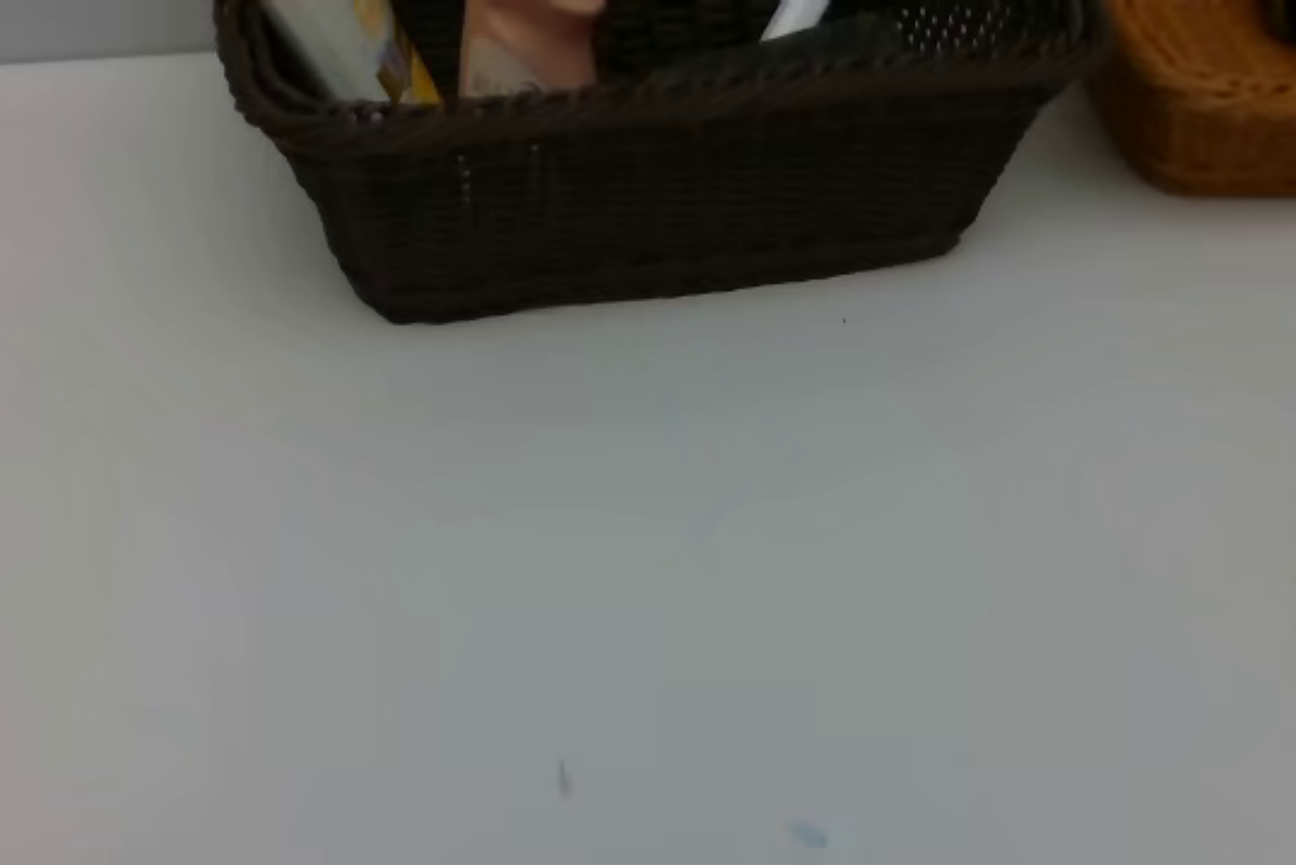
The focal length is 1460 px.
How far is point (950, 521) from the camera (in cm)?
39.4
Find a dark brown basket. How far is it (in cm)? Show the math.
Pixel: (663, 193)
Edge pixels: (287, 162), (1008, 162)
Size in the image = 1008 − 287 = 721 px
Physical size ≈ 20.0 cm
Depth = focal length × physical size ÷ size in the image = 1460 × 20.0 ÷ 721 = 40.5 cm
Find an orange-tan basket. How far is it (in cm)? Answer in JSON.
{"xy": [1265, 136], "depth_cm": 45.3}
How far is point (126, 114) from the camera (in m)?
0.49
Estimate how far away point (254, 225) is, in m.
0.46
